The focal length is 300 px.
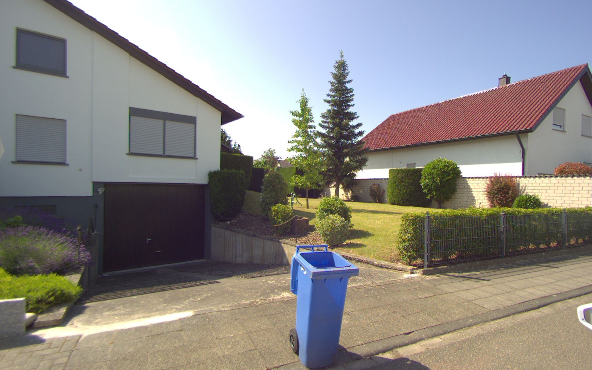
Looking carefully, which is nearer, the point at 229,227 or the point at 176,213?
the point at 229,227

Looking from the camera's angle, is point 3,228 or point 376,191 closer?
point 3,228

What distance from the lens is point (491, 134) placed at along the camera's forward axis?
1697cm

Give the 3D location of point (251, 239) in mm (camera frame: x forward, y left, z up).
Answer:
(9948, 1538, -1640)

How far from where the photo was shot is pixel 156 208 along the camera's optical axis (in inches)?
469

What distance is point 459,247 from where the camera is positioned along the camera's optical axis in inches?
253

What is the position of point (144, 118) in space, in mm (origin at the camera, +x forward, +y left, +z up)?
(11343, 5753, 2453)

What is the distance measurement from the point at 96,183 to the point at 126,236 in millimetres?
2122

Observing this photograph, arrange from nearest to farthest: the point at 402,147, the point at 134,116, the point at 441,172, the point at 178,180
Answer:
the point at 134,116 → the point at 178,180 → the point at 441,172 → the point at 402,147

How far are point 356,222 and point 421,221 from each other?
3.91 m

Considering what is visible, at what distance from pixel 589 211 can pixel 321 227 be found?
26.0ft

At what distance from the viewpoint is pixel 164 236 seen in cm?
1214

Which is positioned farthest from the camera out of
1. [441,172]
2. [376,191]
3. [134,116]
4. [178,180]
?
[376,191]

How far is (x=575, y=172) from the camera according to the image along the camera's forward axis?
1131 cm

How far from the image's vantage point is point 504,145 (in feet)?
53.7

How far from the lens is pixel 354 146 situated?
20.6m

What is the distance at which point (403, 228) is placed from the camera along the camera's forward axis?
19.3 feet

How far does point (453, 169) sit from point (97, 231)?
15762mm

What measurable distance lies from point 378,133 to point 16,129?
2361 centimetres

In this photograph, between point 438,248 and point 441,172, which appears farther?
point 441,172

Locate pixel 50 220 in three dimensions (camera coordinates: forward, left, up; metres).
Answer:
(6.95, 5.67, -0.73)

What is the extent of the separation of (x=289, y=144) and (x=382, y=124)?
16980 mm

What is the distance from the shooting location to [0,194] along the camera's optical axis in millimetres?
9064
